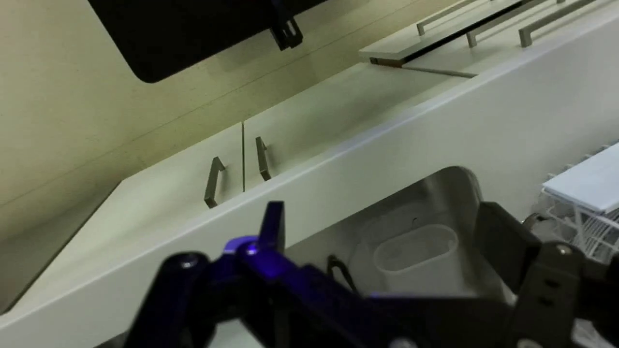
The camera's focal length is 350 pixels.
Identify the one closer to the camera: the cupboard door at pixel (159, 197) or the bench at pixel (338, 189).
The bench.
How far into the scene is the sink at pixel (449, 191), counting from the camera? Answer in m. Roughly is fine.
Maybe 0.67 m.
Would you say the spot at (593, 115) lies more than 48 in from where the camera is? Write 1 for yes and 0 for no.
0
